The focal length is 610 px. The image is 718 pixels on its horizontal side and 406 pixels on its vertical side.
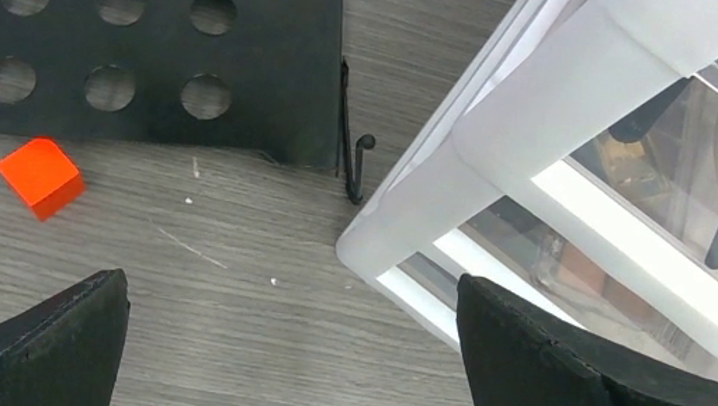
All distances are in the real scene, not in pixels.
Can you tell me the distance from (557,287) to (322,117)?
0.414 feet

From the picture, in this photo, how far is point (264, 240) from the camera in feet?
0.943

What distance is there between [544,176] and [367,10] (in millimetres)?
210

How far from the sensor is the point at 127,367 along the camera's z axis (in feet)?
0.823

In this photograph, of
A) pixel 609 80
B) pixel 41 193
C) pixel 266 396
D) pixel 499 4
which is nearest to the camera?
pixel 609 80

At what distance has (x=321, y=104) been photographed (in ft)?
0.932

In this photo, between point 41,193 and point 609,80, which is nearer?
point 609,80

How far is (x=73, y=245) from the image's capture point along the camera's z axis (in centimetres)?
26.0

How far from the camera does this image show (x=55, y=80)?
0.849ft

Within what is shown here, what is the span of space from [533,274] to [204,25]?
18.6 centimetres

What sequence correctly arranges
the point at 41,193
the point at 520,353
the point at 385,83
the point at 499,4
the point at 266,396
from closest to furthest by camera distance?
the point at 520,353 → the point at 41,193 → the point at 266,396 → the point at 385,83 → the point at 499,4

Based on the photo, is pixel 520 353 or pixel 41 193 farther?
pixel 41 193

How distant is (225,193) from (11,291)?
10.4 cm

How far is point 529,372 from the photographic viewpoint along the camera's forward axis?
10.5cm

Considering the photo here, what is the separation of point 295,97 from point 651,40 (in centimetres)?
18.3

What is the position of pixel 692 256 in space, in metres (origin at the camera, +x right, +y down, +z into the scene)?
(0.093, 0.015, 0.179)

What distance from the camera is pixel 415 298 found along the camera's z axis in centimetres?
28.3

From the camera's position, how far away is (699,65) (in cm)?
12.2

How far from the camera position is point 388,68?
34.1cm

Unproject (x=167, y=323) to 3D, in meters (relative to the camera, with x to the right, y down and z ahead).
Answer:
(-0.085, 0.054, 0.262)

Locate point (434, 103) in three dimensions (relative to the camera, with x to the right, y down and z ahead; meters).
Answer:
(0.041, -0.055, 0.342)

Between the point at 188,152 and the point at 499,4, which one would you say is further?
the point at 499,4

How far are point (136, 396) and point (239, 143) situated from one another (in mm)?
118
